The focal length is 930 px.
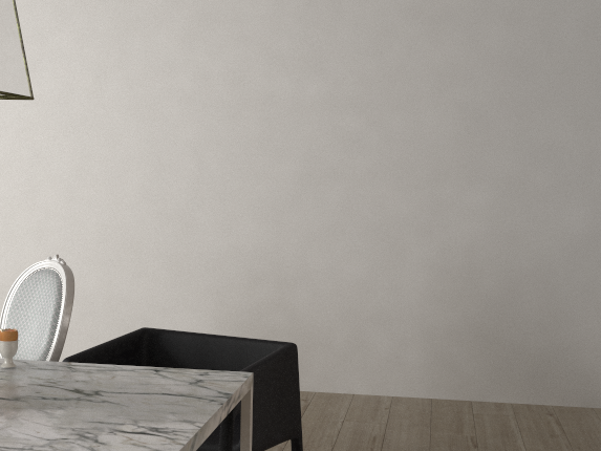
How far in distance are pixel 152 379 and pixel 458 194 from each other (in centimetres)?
253

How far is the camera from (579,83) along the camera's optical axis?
14.6ft

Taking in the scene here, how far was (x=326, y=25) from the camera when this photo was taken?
15.1 feet

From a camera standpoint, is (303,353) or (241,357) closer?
(241,357)

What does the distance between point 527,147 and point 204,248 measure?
1682 mm

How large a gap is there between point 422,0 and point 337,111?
671mm

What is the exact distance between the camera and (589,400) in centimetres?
451

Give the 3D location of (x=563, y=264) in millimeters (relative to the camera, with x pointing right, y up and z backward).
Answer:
(1277, -191, -4490)

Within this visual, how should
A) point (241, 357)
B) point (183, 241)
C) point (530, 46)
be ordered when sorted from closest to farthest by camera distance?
point (241, 357) → point (530, 46) → point (183, 241)

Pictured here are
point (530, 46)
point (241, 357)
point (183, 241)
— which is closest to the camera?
point (241, 357)

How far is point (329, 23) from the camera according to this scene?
4.60 m

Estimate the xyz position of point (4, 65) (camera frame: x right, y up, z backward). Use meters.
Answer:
(-0.65, 0.35, -2.05)

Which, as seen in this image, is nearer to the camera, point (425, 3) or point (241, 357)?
point (241, 357)

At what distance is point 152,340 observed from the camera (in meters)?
3.03

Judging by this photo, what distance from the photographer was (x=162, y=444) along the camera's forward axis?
70.9 inches

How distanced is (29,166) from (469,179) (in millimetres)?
2256

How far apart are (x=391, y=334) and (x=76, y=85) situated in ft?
6.72

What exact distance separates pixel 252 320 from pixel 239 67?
127 centimetres

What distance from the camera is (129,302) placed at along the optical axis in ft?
15.8

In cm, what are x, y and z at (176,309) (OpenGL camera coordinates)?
(-64, -44, -479)

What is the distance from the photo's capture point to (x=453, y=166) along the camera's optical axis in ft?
14.9

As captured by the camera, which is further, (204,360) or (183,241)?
(183,241)

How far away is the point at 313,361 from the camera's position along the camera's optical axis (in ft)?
15.4
